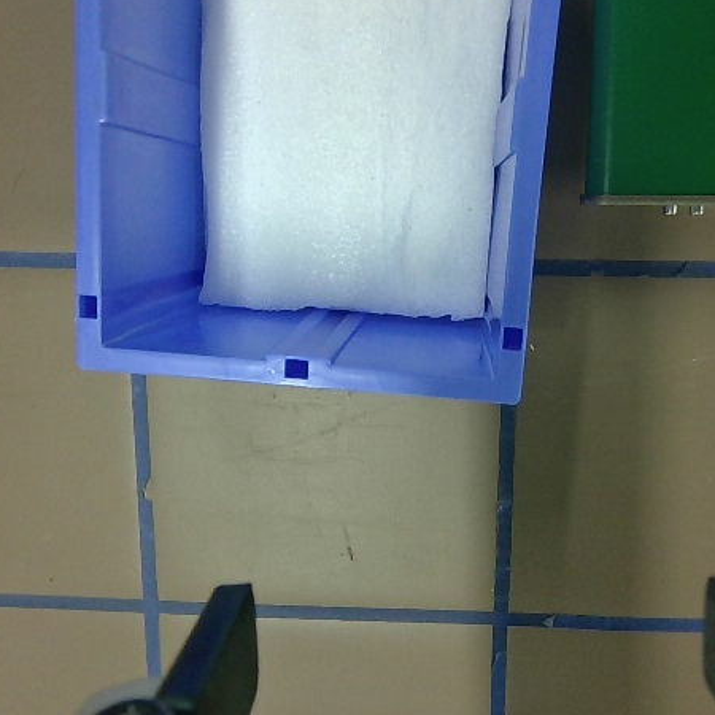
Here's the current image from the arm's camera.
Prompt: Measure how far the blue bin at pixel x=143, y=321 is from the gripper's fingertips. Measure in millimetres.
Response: The separation between the fingertips and the blue bin measures 260 millimeters.

